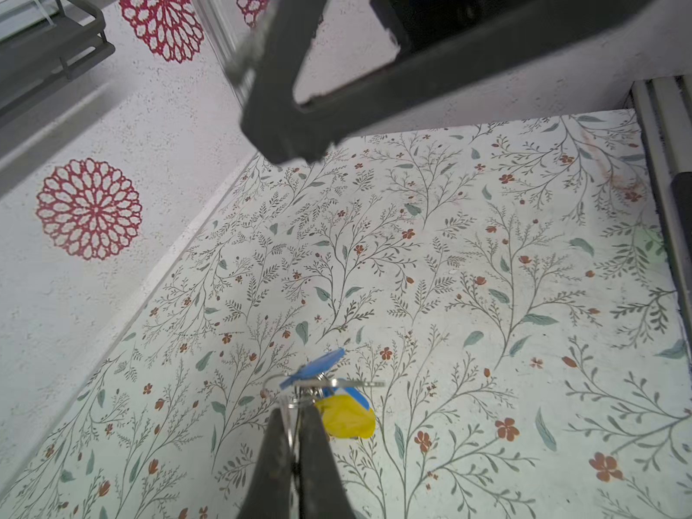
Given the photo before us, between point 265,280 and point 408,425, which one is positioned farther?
point 265,280

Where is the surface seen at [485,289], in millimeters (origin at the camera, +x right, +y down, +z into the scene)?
(160, 34, 384)

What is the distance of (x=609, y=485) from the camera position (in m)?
0.267

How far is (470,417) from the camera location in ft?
1.013

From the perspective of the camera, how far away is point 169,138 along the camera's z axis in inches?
22.38

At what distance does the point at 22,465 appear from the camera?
1.199 ft

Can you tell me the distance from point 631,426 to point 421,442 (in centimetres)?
16.4

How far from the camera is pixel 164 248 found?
58.6 centimetres

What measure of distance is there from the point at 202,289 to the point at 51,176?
297 mm

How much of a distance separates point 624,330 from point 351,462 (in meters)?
0.289

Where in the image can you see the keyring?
(304, 392)

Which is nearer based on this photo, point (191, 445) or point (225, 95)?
point (191, 445)

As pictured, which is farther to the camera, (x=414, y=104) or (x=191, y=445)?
(x=191, y=445)

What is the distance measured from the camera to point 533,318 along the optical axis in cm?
35.4

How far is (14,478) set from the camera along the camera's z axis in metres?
0.355

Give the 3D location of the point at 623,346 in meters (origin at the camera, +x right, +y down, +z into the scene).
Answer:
(0.251, 0.075, 0.322)

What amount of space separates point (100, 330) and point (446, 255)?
0.617m

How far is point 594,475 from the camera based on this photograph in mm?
272
